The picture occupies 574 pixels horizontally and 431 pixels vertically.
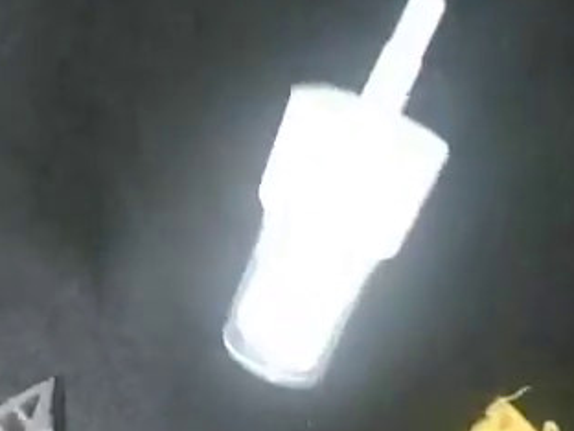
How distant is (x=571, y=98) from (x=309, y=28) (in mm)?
46

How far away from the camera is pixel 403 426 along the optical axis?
0.528 ft

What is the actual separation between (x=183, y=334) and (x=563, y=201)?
0.237 ft

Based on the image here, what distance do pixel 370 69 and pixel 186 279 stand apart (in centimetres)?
4.9

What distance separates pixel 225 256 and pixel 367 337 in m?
0.03

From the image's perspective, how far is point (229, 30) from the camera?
148 mm

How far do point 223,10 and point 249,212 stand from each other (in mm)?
35

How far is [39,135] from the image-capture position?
0.15 meters

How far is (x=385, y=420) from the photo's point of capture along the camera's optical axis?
6.32 inches

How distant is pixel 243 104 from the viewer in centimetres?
15.0

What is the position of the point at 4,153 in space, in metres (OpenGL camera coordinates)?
(-0.052, 0.012, -0.150)

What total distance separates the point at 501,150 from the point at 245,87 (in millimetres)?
46

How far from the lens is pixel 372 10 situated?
14.9 centimetres

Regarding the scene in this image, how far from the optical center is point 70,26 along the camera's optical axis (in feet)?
0.48

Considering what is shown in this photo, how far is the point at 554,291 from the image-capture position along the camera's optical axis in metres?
0.16

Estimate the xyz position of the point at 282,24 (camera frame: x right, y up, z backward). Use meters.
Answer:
(-0.001, 0.032, -0.148)

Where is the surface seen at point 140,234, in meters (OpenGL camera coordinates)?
(-0.027, -0.003, -0.153)

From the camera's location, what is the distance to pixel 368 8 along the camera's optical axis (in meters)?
0.15
